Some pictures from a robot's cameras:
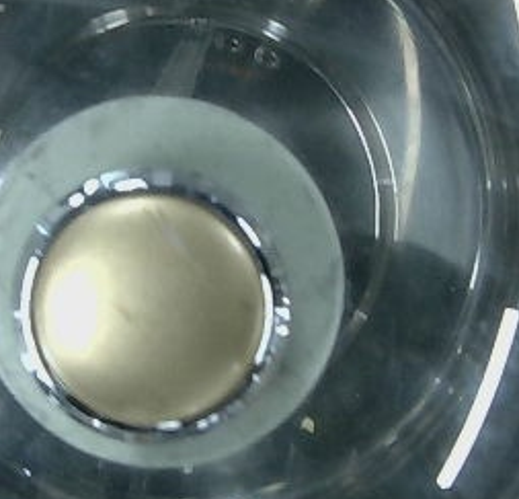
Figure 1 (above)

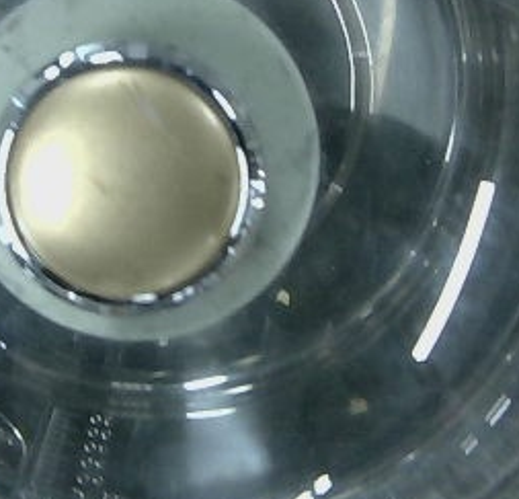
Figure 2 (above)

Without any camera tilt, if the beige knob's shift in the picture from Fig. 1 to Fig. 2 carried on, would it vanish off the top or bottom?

top

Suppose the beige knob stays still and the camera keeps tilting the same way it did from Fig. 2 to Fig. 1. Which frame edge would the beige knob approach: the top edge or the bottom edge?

the bottom edge

